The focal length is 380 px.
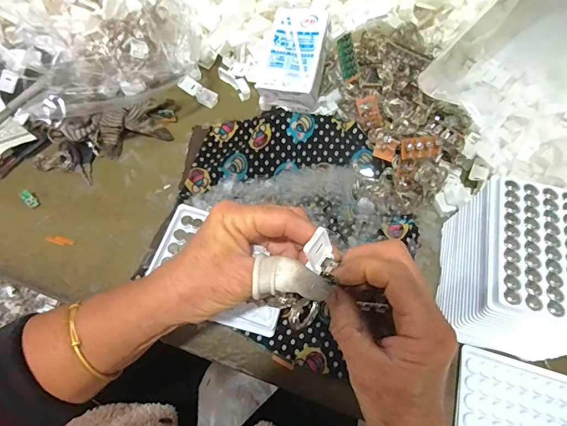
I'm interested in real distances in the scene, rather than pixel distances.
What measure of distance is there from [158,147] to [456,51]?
406mm

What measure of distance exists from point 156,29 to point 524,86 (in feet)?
1.432

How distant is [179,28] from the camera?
0.474m

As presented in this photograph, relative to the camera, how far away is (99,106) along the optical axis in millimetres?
404

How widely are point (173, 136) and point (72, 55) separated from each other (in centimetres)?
18.8

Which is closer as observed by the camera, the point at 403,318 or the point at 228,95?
the point at 403,318

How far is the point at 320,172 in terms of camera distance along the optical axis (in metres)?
0.450

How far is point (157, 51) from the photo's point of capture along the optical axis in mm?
471

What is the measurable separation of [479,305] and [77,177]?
0.443 metres

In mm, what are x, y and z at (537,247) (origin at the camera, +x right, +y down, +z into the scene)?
(208, 28, 315)

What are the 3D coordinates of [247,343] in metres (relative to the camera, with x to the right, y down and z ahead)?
(-0.034, 0.126, 0.371)

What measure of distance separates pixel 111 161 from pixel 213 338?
0.828ft

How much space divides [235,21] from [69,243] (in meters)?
0.338

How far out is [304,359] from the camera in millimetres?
361

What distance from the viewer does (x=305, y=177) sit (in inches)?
17.63

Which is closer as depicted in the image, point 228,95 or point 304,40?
point 304,40

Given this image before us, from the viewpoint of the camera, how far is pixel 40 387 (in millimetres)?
253

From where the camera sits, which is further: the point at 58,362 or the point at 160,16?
the point at 160,16

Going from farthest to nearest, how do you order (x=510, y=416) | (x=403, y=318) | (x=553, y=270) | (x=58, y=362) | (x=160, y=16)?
(x=160, y=16)
(x=510, y=416)
(x=553, y=270)
(x=58, y=362)
(x=403, y=318)

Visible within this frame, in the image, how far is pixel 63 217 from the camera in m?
0.435

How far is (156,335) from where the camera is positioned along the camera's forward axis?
26.8cm

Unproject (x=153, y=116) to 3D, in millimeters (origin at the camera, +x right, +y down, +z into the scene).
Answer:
(-165, -122, 489)

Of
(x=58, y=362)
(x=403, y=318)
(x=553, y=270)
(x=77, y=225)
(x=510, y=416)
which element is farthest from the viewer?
(x=77, y=225)
